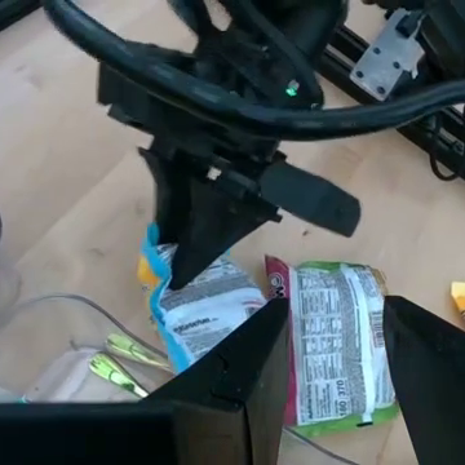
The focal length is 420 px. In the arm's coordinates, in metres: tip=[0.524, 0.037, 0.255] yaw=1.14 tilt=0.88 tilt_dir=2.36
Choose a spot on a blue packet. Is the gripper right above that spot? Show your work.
Blue packet: pixel (195, 306)
Spot straight below the gripper: (187, 396)
Gap right in the image: about -0.014 m
Gap up in the image: about 0.042 m
Image right, in the arm's axes = (cos(yaw), sin(yaw)) = (cos(1.14), sin(1.14)) = (0.418, 0.909)
Image up, in the arm's axes = (-sin(yaw), cos(yaw)) = (-0.909, 0.418)
Move = gap right * image right + gap up * image up = -0.014 * (0.418, 0.909) + 0.042 * (-0.909, 0.418) = (-0.044, 0.005) m
Target = tip + move = (0.524, 0.037) + (-0.044, 0.005) = (0.480, 0.042) m
Distance to move = sqrt((-0.044)^2 + 0.005^2) = 0.044 m
Lined up (within 0.02 m)? 0.044 >= 0.02, so no
